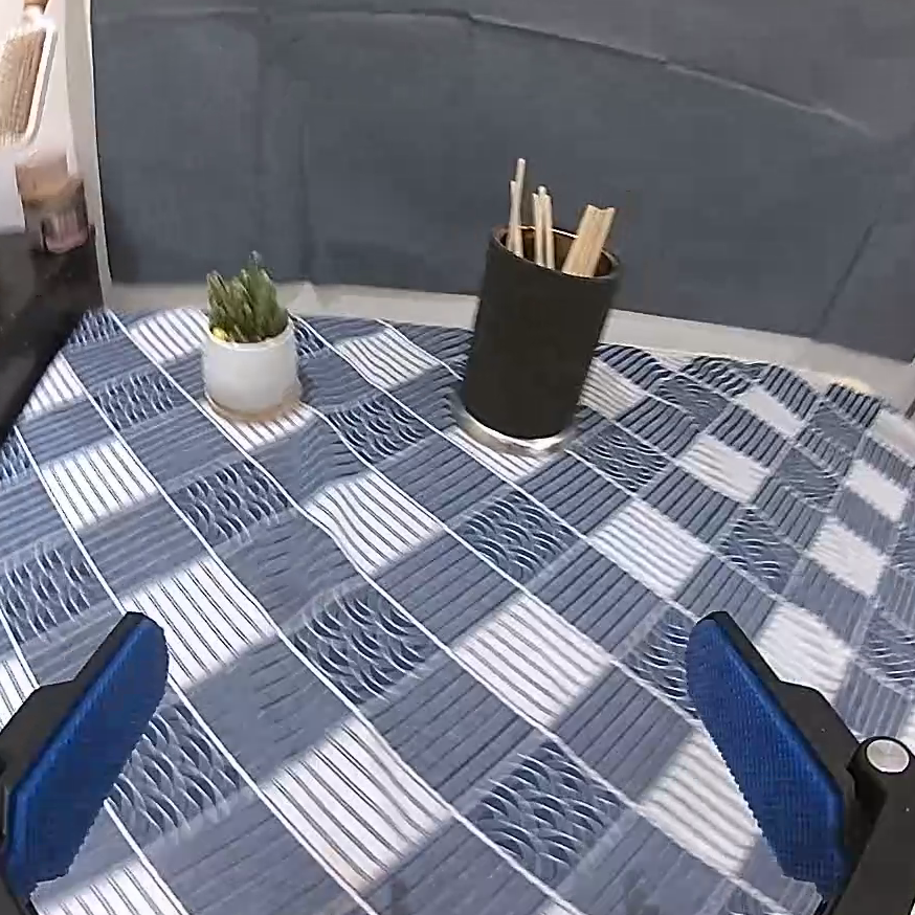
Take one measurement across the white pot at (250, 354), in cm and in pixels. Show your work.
Physical size ≈ 7.4 cm
Edge pixels: (204, 377), (296, 367)
Size in the image = √((296 − 204)² + (377 − 367)²) = 93 px
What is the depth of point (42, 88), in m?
0.431
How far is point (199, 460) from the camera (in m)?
0.469
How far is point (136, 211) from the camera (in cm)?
61.5
